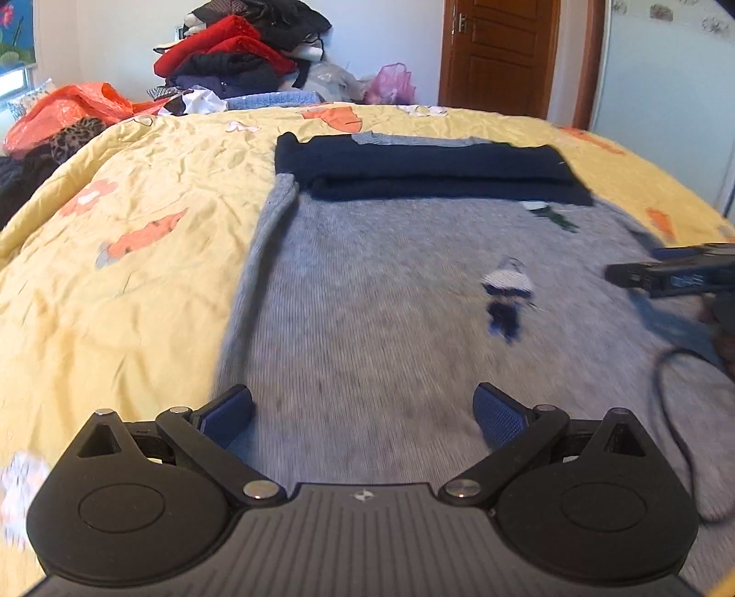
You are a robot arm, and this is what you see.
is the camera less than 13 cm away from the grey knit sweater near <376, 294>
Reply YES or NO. NO
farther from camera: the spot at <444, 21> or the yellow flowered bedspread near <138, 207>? the spot at <444, 21>
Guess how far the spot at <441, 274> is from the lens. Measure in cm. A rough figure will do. about 21 cm
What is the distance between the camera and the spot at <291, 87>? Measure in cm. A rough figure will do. about 149 cm
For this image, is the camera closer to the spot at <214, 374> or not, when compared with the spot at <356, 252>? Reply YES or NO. YES
